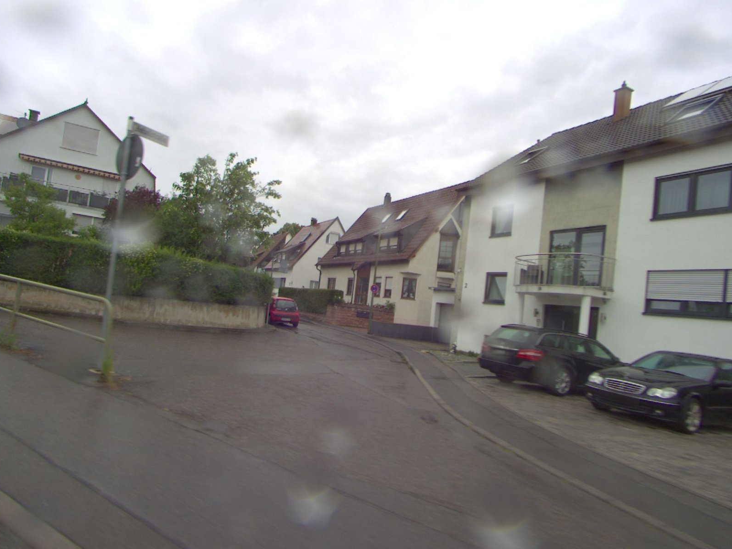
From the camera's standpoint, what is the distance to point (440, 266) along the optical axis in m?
33.9

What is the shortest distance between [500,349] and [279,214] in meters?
11.6

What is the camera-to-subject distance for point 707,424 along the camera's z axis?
842 centimetres

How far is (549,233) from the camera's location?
17226 millimetres

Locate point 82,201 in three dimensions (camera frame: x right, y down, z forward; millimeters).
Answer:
(-17180, -4252, 26453)

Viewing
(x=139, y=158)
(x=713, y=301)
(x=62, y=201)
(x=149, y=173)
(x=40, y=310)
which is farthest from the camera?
(x=149, y=173)

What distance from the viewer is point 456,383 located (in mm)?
11168

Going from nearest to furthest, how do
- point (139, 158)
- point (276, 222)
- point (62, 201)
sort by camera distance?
point (139, 158)
point (276, 222)
point (62, 201)

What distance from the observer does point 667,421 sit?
7924 millimetres

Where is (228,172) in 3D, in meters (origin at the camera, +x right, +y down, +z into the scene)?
(-5.48, -3.93, 17.83)

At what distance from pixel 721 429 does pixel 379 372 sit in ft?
24.0

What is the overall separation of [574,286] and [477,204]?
242 inches

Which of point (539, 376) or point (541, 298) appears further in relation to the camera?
point (541, 298)

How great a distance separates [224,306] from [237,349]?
4.53 meters

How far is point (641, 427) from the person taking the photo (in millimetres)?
8099

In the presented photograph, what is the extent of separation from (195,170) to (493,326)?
13.9m

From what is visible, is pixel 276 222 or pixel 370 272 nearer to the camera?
pixel 276 222

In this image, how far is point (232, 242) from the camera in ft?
56.0

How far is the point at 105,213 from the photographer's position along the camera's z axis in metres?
23.7

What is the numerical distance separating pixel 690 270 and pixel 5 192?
95.6 ft

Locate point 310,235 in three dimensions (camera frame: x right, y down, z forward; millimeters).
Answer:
(-6466, -4302, 52230)

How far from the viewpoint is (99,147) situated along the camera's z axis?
28805mm
